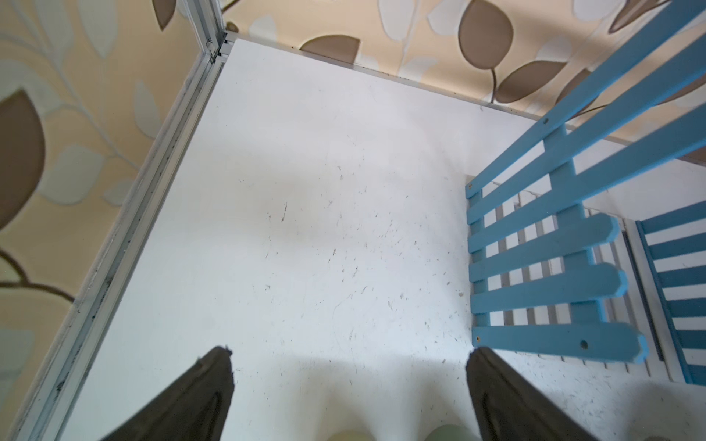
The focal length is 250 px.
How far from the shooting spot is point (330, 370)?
0.833 ft

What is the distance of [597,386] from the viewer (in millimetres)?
301

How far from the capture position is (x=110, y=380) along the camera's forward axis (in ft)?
0.720

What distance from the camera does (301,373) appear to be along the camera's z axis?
0.814 ft

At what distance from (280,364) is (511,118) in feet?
1.683

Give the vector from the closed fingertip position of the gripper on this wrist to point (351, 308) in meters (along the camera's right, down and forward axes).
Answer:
(-0.001, 0.044, 0.184)

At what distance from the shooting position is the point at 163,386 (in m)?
0.225

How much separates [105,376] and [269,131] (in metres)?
0.294

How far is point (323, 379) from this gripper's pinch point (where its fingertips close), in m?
0.188

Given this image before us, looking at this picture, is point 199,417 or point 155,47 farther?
point 155,47

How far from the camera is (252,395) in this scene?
0.235 metres

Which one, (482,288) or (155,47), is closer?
(482,288)

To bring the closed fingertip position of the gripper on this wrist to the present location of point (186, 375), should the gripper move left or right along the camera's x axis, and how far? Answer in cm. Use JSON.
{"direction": "left", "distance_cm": 5.1}

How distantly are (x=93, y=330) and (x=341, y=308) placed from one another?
25.4 cm

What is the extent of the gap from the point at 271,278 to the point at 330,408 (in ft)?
0.443

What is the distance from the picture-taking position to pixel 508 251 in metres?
0.258

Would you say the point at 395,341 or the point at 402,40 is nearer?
the point at 395,341

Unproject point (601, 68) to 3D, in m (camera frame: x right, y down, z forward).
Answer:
(0.202, -0.114, 0.199)

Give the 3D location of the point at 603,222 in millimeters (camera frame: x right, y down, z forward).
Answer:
(177, 2, 173)

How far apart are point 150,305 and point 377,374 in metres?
0.239

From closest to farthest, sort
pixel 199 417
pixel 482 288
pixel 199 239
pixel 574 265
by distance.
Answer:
1. pixel 199 417
2. pixel 574 265
3. pixel 199 239
4. pixel 482 288

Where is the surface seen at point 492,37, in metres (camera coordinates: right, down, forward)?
(0.216, -0.262, 0.379)

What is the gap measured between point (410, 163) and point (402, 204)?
67 mm

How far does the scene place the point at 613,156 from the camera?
7.02 inches

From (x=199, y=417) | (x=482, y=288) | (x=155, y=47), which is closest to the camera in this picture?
(x=199, y=417)

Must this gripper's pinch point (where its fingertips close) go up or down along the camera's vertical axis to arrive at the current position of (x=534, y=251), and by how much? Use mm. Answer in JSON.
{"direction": "up", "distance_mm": 23}

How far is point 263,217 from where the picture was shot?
297 mm
